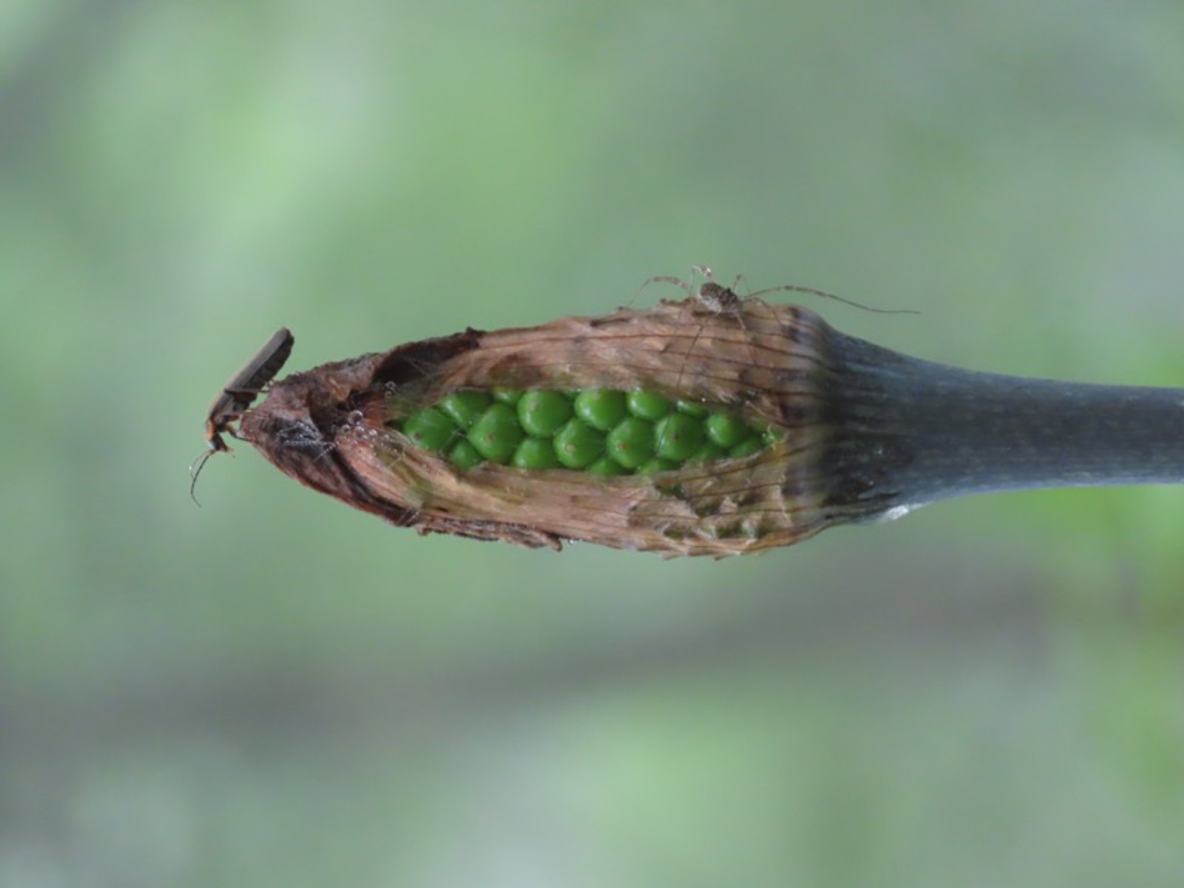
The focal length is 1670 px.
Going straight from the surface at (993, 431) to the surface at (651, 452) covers 3.1 centimeters.
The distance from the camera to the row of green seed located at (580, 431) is 13.9 centimeters.
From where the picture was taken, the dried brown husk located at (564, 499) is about 14.0 centimeters away.
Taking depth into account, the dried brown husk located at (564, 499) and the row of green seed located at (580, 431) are 0.6 centimeters apart.
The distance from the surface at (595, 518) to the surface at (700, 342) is 1.7 centimeters.
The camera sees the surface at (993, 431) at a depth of 14.7 centimeters.
